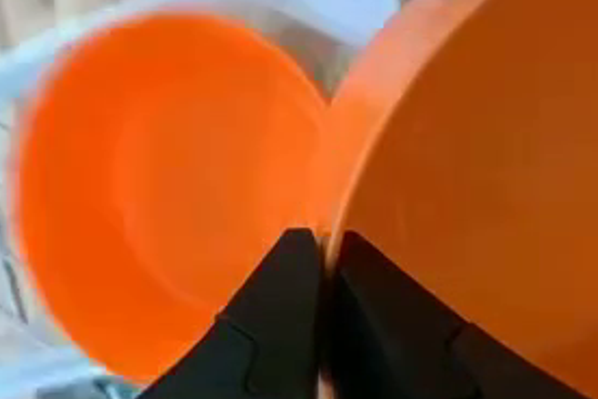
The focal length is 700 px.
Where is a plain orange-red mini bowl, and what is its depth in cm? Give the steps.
Pixel: (167, 129)
Edges: (43, 293), (272, 44)
Apparent span = √((272 - 43)² + (293 - 44)²) = 338 px
Real span ≈ 11.0 cm
Depth = focal length · real span / apparent span = 700 · 11.0 / 338 = 22.8 cm
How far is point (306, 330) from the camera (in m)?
0.072
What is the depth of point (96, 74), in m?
0.229
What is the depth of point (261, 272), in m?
0.088
